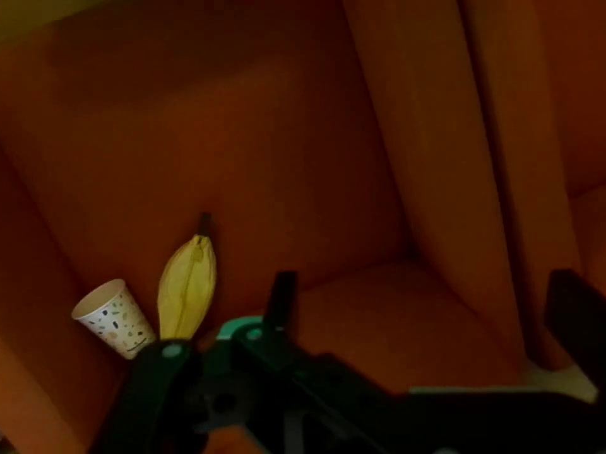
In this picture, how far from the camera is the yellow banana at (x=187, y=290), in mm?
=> 770 mm
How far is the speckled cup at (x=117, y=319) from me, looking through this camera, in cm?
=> 75.5 cm
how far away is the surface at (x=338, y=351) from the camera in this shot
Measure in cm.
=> 66.8 cm
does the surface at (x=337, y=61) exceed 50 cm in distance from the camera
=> yes
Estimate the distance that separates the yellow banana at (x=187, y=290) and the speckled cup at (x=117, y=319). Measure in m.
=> 0.115 m
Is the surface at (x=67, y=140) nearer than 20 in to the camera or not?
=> no
